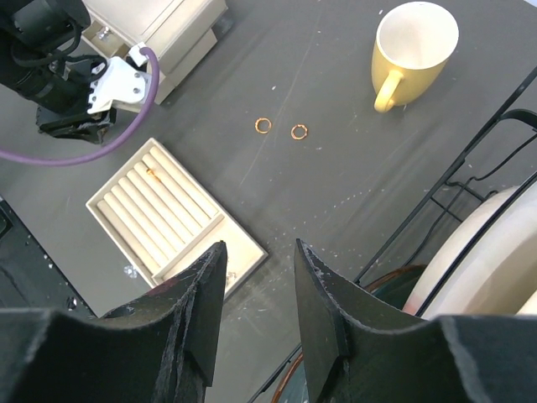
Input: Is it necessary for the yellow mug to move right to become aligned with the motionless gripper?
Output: no
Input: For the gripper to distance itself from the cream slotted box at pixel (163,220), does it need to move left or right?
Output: right
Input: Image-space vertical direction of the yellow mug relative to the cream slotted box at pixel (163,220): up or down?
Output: up
